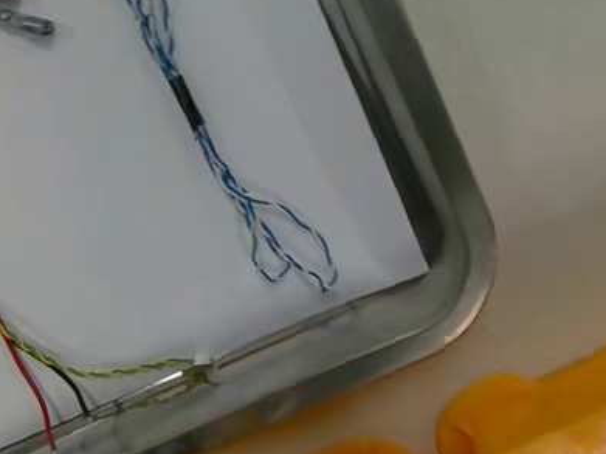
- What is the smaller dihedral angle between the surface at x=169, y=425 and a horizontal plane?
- 68 degrees.
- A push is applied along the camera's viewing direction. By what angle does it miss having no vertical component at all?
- 81 degrees.
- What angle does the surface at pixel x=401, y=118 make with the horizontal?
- 80 degrees.
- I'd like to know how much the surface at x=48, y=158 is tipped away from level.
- 0 degrees.
